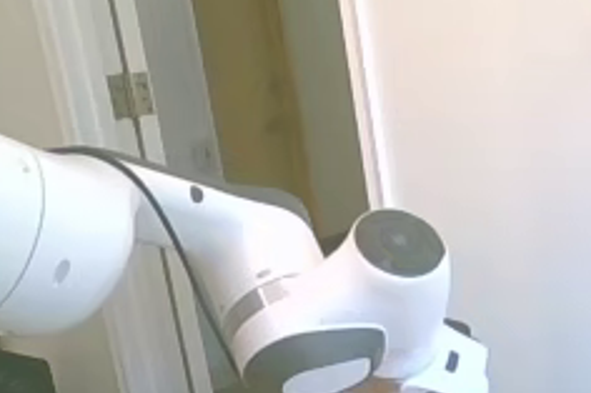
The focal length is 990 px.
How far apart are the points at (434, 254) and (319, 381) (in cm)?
12.9
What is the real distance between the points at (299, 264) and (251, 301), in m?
0.048
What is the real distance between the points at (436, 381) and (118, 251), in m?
0.331
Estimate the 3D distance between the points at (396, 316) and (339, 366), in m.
0.057
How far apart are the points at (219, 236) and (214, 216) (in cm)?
2.0
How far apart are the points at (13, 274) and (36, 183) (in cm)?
5.0
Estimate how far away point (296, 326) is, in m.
0.712
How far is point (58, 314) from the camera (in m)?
0.555
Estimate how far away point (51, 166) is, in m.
0.546
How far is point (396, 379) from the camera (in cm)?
81.4
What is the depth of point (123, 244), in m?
0.577
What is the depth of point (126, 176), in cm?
63.8
